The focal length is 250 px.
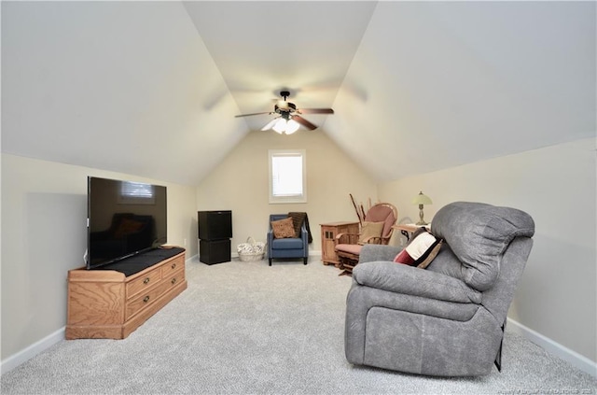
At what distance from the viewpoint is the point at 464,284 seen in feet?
4.77

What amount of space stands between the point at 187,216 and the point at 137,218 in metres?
1.94

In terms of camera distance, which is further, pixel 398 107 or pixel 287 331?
pixel 398 107

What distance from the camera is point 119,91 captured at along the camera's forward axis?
6.71 ft

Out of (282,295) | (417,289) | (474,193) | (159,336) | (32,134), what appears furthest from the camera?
(282,295)

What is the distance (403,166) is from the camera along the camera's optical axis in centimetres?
383

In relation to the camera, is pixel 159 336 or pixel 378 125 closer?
pixel 159 336

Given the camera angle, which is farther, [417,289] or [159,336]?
[159,336]

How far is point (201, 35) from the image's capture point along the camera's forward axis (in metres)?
2.20

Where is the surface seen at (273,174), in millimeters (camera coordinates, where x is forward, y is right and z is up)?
(5301, -524, 494)

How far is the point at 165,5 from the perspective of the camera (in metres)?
1.77

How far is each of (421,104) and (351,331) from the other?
214cm

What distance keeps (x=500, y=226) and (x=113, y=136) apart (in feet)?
10.2

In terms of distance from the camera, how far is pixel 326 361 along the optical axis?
173 cm

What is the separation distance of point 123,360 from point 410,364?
6.36 feet

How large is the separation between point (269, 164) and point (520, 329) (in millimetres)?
4428

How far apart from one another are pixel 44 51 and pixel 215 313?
7.87ft

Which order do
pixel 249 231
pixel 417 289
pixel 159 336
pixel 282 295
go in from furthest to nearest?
pixel 249 231 > pixel 282 295 > pixel 159 336 > pixel 417 289

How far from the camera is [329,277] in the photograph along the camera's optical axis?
12.2 feet

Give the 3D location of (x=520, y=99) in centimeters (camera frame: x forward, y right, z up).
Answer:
(172, 152, 67)

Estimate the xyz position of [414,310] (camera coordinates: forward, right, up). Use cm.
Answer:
(149, 69, -67)

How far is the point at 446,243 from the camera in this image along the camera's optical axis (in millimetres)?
1896

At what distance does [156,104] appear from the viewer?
8.07 feet
